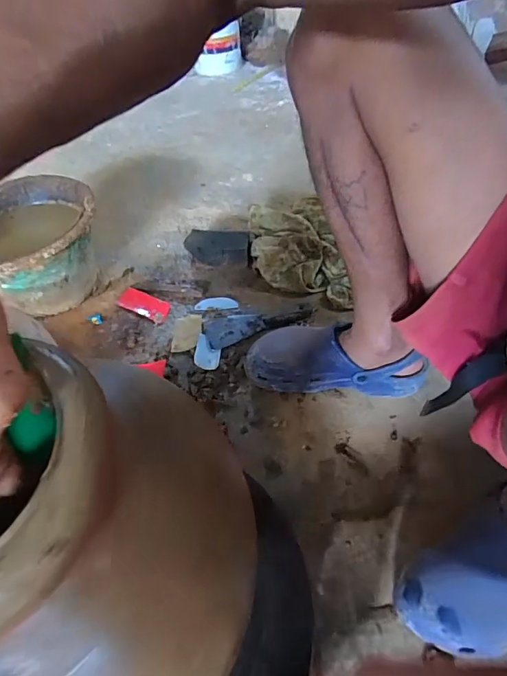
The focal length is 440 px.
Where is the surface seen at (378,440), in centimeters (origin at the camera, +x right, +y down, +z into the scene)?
(17.4, 14.2, 61.6)

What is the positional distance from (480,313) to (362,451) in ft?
0.816

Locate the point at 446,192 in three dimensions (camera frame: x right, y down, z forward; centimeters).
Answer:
(18.5, -14.0, 42.5)

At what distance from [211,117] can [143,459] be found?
48.57 inches

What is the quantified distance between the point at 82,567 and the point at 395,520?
0.454 metres

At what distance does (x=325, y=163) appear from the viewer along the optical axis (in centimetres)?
45.2

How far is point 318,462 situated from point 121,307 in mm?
450

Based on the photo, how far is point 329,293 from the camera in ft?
2.611

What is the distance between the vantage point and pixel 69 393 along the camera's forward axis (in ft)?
0.644

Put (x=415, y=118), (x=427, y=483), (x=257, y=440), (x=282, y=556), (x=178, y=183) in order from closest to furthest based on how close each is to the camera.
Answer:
(x=415, y=118)
(x=282, y=556)
(x=427, y=483)
(x=257, y=440)
(x=178, y=183)

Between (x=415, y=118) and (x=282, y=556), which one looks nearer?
(x=415, y=118)

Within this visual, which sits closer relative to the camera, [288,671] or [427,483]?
[288,671]

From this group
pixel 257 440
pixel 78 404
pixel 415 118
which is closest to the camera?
pixel 78 404

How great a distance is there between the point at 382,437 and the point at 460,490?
115 millimetres

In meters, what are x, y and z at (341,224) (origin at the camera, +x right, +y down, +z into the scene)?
(0.100, -0.129, 0.504)

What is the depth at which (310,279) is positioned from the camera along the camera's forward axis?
804 millimetres

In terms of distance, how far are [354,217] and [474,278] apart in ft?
0.448

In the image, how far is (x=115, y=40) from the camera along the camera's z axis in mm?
178

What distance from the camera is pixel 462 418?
0.609 meters

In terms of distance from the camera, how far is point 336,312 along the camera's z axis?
776mm

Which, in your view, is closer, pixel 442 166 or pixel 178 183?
pixel 442 166

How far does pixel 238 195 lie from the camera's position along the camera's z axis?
1042 mm

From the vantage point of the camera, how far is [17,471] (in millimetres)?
194
